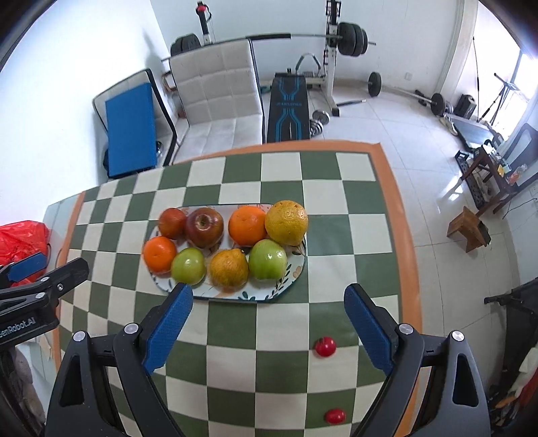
Against the green apple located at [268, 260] as a reference, what is the depth of the blue cushion located at [129, 111] relative to the camera? Answer farther or closer.
Answer:
farther
What horizontal direction, left or right, takes the blue cushion located at [129, 111] to the green apple in this picture?
Answer:
right
Going by the photo, to move the blue cushion located at [129, 111] to where the oval plate located at [256, 290] is, would you go right or left?
Answer:
right
Is the blue cushion located at [129, 111] supposed to come closer to the camera or go farther from the camera to get to the oval plate located at [256, 290]?
Answer:
closer
Is the green apple narrow enough relative to a 1.3 in gripper opening?
Answer:
no
In the image, should the green apple move up or down to reach the blue cushion located at [129, 111]?
Answer:
up
is the oval plate located at [256, 290] down or up from the blue cushion located at [129, 111] in the photo? one word answer
Answer:
down
